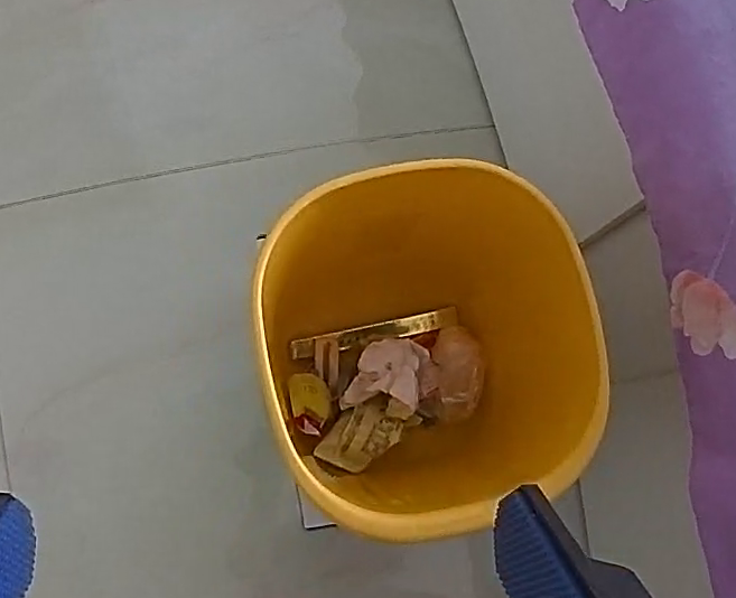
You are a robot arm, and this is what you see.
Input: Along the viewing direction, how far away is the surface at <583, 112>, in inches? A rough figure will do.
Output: The depth is 25 in.
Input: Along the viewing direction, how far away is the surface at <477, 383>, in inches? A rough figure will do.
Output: The depth is 23 in.
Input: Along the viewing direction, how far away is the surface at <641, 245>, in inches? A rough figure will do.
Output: The depth is 24 in.
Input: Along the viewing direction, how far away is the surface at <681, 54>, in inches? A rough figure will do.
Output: The depth is 16 in.
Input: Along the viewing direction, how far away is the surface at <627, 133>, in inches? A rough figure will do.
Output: The depth is 18 in.
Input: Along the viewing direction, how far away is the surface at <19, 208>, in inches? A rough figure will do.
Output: The depth is 29 in.
